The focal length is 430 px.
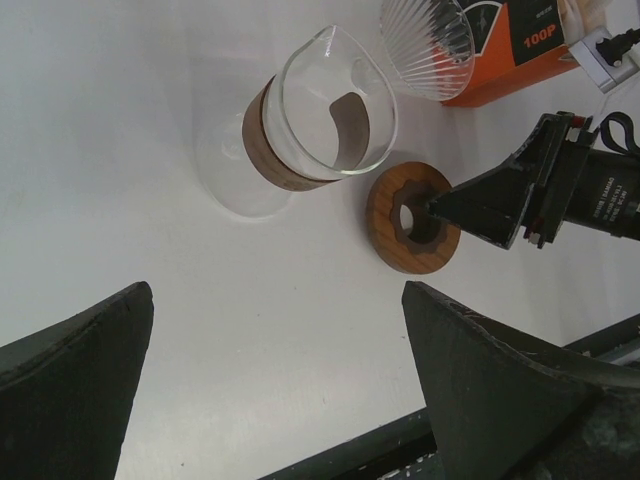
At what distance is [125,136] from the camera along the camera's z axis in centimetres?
29.3

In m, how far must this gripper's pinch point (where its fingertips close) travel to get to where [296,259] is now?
0.204

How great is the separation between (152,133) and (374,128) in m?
0.161

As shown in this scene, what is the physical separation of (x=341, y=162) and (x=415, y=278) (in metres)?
0.192

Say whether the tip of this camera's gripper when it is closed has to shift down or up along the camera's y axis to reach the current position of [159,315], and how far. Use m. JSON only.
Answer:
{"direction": "down", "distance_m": 0.035}

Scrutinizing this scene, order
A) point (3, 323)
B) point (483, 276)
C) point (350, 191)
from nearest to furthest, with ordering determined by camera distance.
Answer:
point (3, 323) → point (350, 191) → point (483, 276)

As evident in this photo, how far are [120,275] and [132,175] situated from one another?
71 millimetres

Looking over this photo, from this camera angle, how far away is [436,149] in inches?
17.31

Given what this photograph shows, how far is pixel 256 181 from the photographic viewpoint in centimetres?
34.0

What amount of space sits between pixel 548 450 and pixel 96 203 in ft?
0.941

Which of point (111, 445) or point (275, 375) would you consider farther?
point (275, 375)

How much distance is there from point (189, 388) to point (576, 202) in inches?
12.11

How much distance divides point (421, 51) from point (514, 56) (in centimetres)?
9.0

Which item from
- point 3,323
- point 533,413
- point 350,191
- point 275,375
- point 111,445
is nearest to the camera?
point 533,413

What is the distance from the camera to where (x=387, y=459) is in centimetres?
38.2

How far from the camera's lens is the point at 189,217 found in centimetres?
31.1

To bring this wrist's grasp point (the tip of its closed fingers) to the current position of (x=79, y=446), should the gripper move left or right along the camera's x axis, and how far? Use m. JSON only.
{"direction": "left", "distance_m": 0.039}

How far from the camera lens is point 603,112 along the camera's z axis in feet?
1.940

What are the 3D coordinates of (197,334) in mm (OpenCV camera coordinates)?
(-90, 69, 307)

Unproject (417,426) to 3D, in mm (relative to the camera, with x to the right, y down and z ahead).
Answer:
(88, 171, 402)

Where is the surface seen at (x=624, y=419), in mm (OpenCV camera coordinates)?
(38, 23, 58)

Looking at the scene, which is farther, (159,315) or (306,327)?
(306,327)

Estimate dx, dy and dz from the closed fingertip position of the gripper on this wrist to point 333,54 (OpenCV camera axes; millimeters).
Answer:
(22, -122, 93)

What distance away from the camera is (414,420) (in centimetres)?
40.0

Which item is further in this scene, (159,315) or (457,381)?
(159,315)

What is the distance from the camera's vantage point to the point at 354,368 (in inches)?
14.64

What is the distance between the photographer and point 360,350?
0.377 m
